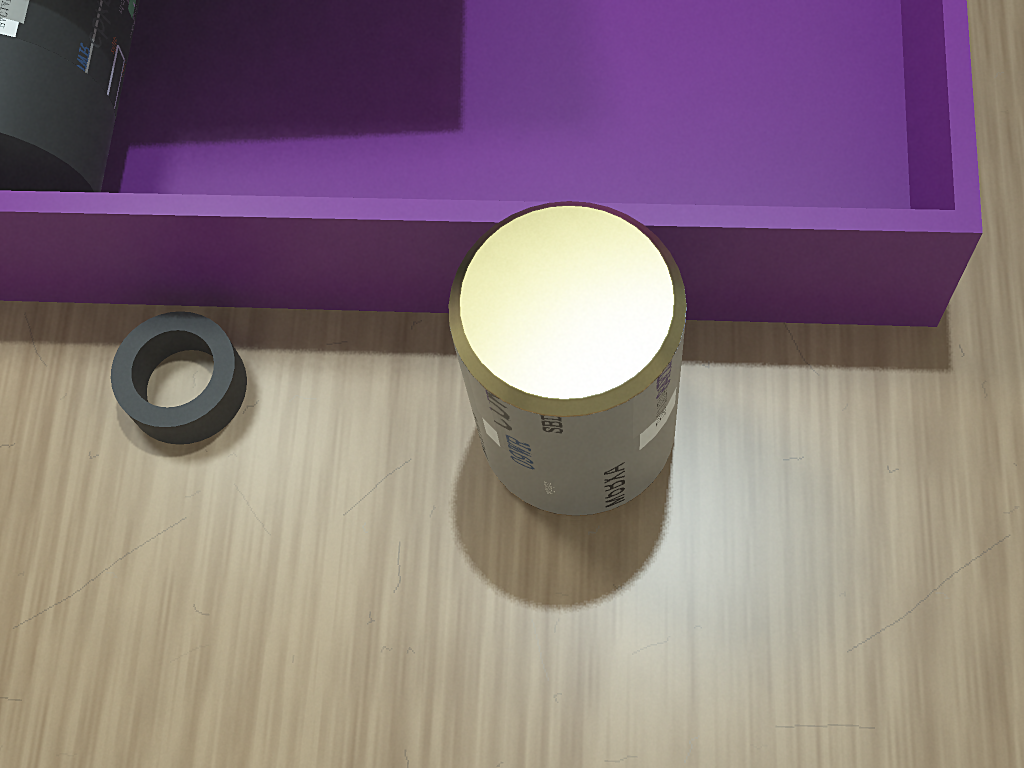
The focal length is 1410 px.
width of the can seen at column 571, row 353? 2.8 inches
will need to grip the roll of tape seen at column 162, row 345, how wide is it 1.8 inches
what is distance of the roll of tape seen at column 162, row 345 to the camera 21.7 inches
